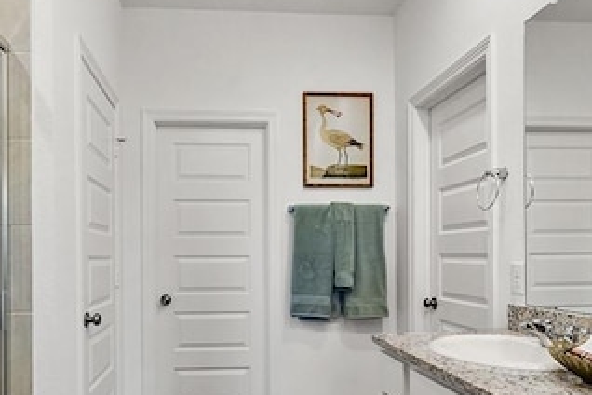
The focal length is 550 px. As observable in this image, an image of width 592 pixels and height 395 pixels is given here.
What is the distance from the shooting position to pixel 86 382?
6.67 ft

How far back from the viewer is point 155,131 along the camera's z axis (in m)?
3.14

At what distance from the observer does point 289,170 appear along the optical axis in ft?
10.5

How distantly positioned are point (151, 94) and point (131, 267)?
99 cm

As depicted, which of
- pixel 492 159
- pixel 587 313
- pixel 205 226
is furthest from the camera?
pixel 205 226

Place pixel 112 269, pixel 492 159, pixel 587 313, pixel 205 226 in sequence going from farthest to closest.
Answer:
pixel 205 226, pixel 112 269, pixel 492 159, pixel 587 313

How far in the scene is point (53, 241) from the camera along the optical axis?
175 cm

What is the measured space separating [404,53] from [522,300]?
5.52 feet

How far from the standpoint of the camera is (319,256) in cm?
311

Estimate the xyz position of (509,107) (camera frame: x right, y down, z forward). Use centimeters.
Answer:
(78, -32, 215)

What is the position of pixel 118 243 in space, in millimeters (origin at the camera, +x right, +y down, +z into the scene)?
(-962, 249, 2870)

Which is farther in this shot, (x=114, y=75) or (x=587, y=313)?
(x=114, y=75)

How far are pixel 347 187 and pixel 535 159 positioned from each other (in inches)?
54.9

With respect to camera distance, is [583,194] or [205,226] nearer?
[583,194]

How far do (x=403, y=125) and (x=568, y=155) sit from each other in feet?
4.74

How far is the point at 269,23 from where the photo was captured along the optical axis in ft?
10.8

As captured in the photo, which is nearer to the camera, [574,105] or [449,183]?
[574,105]

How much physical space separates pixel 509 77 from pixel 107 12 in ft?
6.06

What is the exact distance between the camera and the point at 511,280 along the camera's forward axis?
6.88ft

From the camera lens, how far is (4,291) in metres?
1.70

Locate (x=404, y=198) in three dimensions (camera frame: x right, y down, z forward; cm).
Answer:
(60, 2, 313)

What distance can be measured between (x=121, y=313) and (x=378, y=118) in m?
1.86

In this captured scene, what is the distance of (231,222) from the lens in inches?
127
